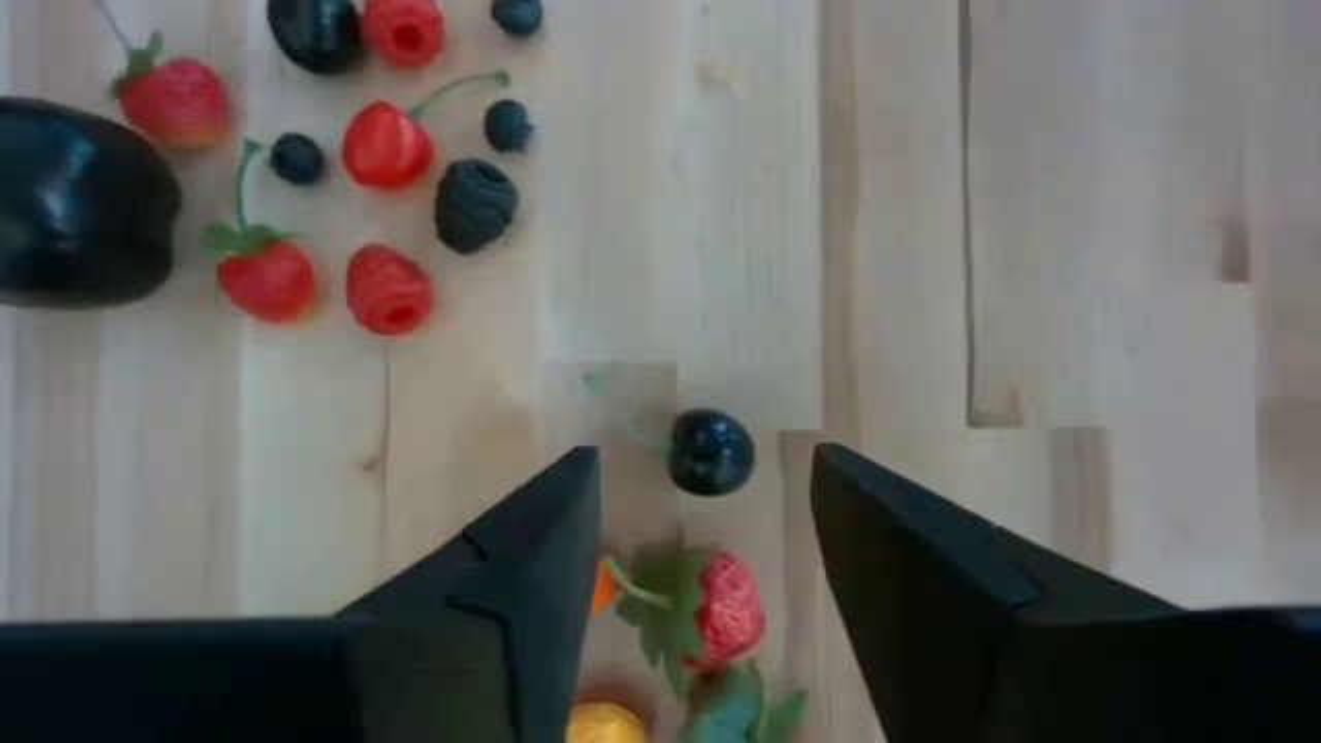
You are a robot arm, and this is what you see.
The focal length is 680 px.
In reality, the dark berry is 2.4 cm wide.
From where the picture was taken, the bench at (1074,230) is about 20.5 cm away.
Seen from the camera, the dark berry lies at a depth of 18.4 cm.
